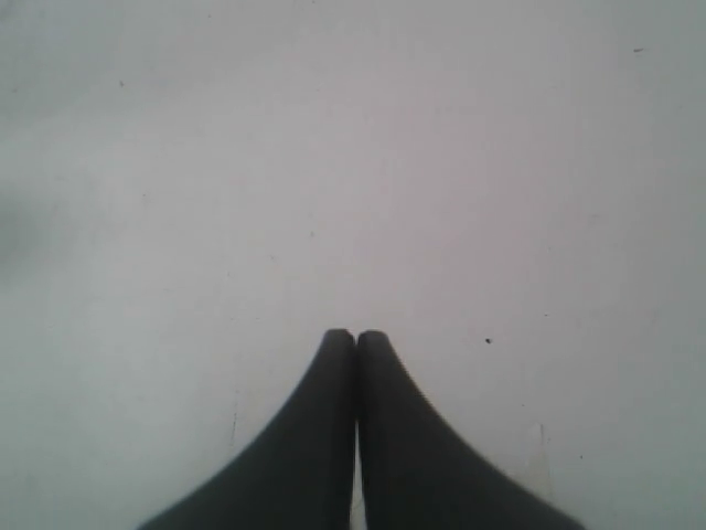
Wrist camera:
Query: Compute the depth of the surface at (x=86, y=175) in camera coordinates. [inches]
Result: 12.4 in.
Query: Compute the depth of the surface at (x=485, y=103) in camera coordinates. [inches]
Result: 11.4 in.
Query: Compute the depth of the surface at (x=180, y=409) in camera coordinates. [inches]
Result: 12.5 in.
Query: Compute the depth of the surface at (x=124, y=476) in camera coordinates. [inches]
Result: 12.7 in.
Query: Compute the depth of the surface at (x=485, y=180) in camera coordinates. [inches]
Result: 11.5 in.
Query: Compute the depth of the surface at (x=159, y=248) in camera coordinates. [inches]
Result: 12.3 in.
